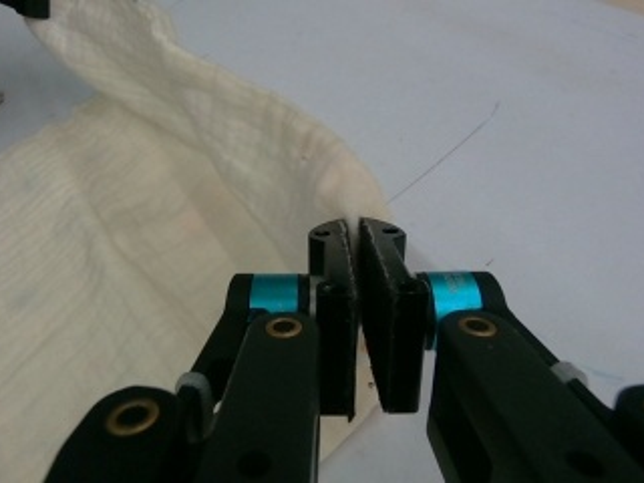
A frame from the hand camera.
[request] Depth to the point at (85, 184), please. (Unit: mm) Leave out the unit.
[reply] 258
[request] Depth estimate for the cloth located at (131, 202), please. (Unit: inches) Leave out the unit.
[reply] 9.6
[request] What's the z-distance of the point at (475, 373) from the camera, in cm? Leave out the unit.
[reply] 6.0
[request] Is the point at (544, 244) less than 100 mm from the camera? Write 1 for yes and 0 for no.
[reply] 0
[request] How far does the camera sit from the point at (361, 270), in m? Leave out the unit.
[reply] 0.108
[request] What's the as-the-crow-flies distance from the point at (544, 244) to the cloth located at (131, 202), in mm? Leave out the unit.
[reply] 211
